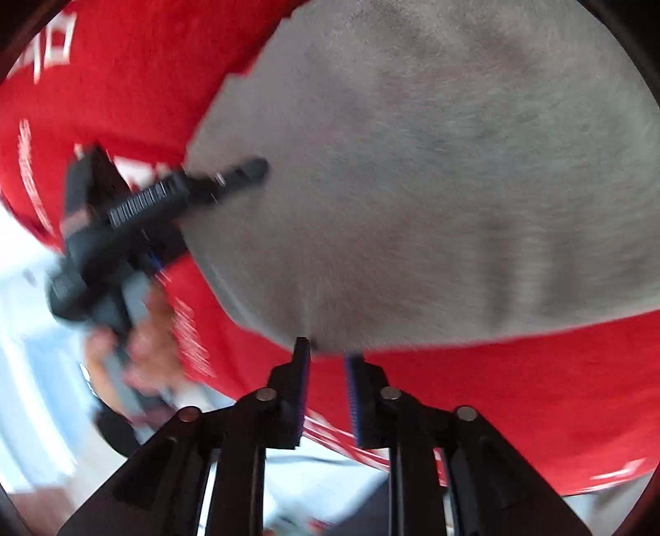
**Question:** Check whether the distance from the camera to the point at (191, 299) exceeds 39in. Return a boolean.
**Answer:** false

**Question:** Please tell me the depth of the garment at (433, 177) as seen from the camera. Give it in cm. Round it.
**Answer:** approx. 10cm

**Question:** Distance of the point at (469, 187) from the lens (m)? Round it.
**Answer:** approx. 0.09m

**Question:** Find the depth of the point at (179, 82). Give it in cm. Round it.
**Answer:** approx. 19cm

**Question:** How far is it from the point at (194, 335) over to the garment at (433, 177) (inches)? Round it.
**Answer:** approx. 22in

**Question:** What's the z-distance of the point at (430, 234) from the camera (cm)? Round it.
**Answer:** approx. 11cm

